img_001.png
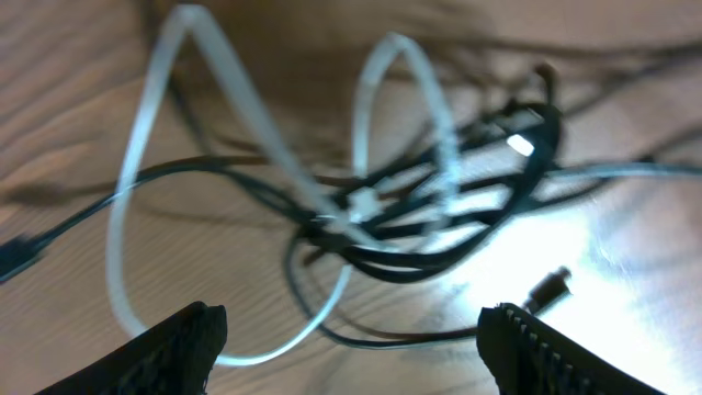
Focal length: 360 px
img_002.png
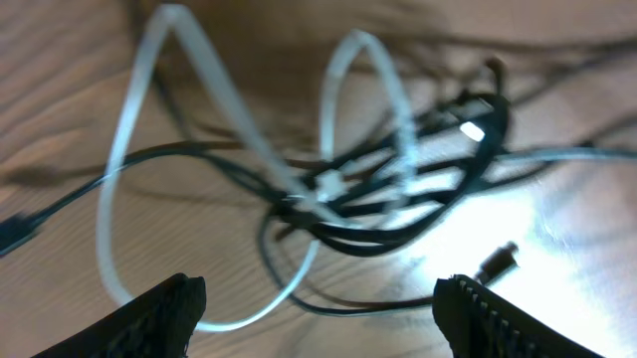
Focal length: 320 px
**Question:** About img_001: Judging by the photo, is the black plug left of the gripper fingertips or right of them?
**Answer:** left

